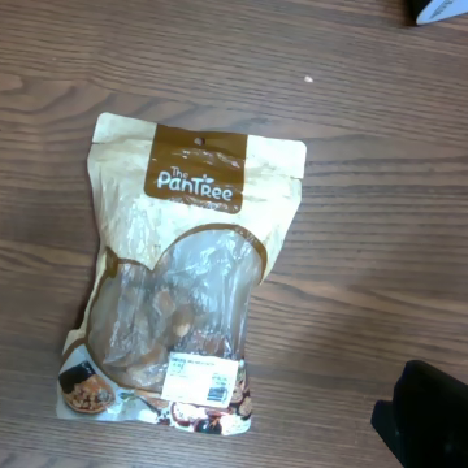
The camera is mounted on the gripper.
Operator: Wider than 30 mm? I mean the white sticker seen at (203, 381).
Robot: Yep
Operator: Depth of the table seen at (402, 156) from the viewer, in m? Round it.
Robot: 0.34 m
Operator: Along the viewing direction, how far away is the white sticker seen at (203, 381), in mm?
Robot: 296 mm
